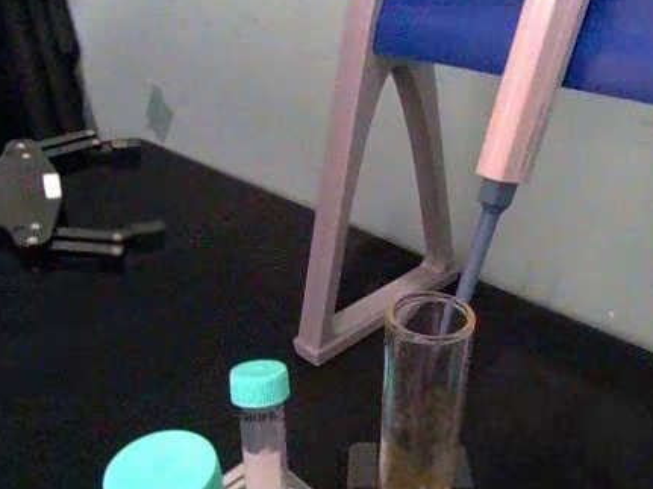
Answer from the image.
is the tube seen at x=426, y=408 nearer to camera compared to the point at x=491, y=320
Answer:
yep
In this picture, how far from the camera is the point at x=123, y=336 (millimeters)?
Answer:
The point at x=123, y=336 sits about 448 mm away.
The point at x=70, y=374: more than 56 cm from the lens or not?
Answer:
nope
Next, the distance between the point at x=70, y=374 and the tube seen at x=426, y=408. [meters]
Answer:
approx 0.358 m
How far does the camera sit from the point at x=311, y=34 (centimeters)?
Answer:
About 56.6 cm.
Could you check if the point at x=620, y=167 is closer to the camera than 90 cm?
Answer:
yep
